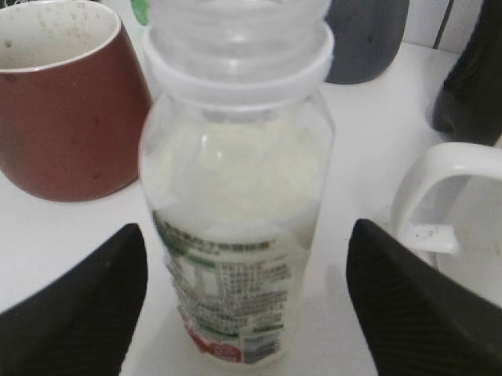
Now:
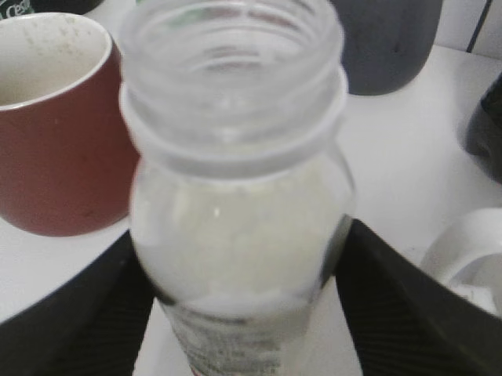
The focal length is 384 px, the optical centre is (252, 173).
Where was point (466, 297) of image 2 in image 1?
[433, 232]
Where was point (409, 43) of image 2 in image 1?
[381, 35]
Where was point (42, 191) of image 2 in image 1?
[57, 152]
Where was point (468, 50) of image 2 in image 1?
[434, 47]
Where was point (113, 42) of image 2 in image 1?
[121, 21]
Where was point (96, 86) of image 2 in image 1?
[109, 55]
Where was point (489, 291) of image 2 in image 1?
[450, 227]
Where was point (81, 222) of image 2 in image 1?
[90, 185]
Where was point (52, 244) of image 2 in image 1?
[61, 209]
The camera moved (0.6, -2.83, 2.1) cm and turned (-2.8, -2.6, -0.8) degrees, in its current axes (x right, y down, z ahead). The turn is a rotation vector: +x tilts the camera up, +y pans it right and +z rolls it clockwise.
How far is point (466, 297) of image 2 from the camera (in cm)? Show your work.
Same point in image 1: (433, 232)
Lens distortion: small
Without the rotation = (433, 232) rotated by (2.8, 2.6, 0.8) degrees = (453, 217)
Shift in y = 217 - 297 = -80 px
Pixels from centre = 217 - 173 = 44 px
Depth = (focal length * move down - pixels from centre * move ahead) / shift = (384 * (-2.83) - 44 * 2.1) / (-80) = (-1086.72 - 92.4) / (-80) = -1179.12 / (-80) = 14.7 cm
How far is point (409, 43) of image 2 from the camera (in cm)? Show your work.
Same point in image 1: (381, 35)
Lens distortion: small
Without the rotation = (381, 35) rotated by (2.8, 2.6, 0.8) degrees = (406, 13)
Shift in y = 13 - 43 = -30 px
Pixels from centre = 13 - 173 = -160 px
Depth = (focal length * move down - pixels from centre * move ahead) / shift = (384 * (-2.83) - (-160) * 2.1) / (-30) = (-1086.72 - (-336)) / (-30) = -750.72 / (-30) = 25.0 cm
